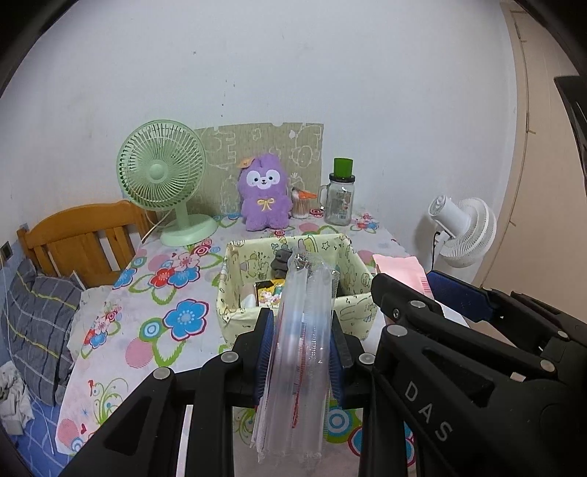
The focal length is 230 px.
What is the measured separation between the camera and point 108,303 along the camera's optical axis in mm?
344

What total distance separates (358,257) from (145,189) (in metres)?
0.453

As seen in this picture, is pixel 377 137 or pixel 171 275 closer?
pixel 171 275

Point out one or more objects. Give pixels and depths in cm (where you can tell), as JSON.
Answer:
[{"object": "flowered tablecloth", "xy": [146, 316], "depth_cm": 33.3}, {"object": "clear plastic packet", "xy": [299, 367]}, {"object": "green lid", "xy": [343, 168], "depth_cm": 55.1}, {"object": "purple plush toy", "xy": [262, 198], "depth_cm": 57.2}, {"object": "green desk fan", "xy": [161, 173], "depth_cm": 38.9}, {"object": "pale yellow fabric bin", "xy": [231, 316], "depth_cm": 22.8}]

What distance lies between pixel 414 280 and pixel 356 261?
18.3cm

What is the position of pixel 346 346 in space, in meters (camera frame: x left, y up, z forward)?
(-0.020, -0.036, 0.085)

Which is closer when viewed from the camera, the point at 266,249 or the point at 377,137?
the point at 266,249

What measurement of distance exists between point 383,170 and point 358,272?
557 millimetres

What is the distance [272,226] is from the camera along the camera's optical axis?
0.602m

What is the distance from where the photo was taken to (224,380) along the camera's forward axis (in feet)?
0.212

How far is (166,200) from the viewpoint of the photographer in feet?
1.434

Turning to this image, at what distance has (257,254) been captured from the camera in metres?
0.365

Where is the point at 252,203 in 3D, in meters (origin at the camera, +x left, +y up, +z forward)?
(0.115, 0.138, 0.574)

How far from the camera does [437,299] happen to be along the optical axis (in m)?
0.130

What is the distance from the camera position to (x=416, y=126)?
62.5 cm

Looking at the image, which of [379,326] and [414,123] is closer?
[379,326]

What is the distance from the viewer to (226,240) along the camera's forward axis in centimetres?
55.9

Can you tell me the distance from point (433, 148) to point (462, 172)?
0.219 m
